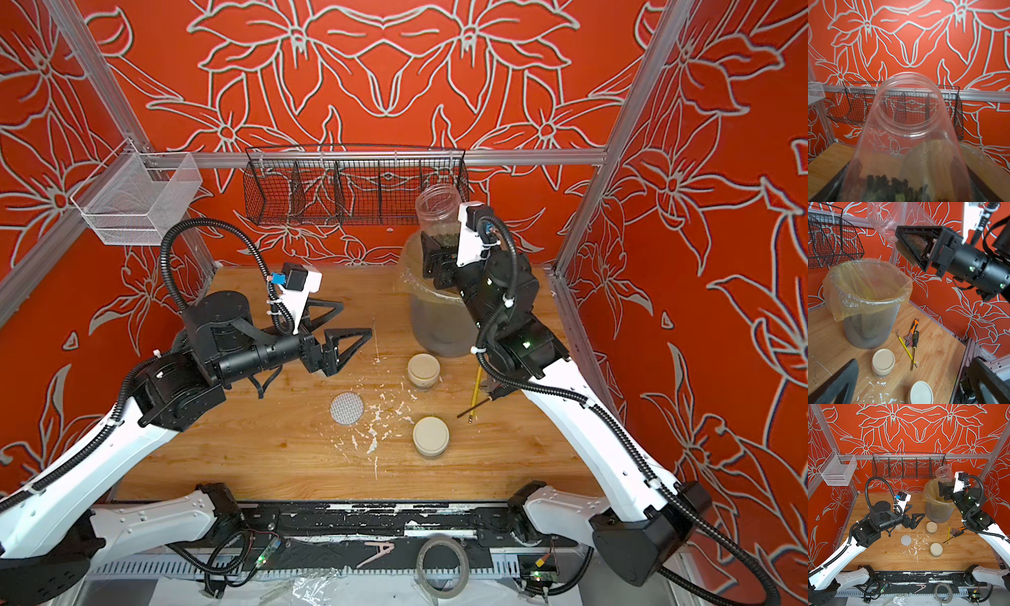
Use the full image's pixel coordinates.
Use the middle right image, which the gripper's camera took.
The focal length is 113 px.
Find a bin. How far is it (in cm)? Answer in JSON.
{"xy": [870, 328], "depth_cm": 42.4}
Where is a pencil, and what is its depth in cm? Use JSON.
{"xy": [905, 347], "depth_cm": 55.8}
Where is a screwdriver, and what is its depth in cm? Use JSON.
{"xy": [915, 341], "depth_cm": 58.6}
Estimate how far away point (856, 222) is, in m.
0.52
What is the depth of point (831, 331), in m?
0.51
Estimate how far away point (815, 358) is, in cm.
42.0
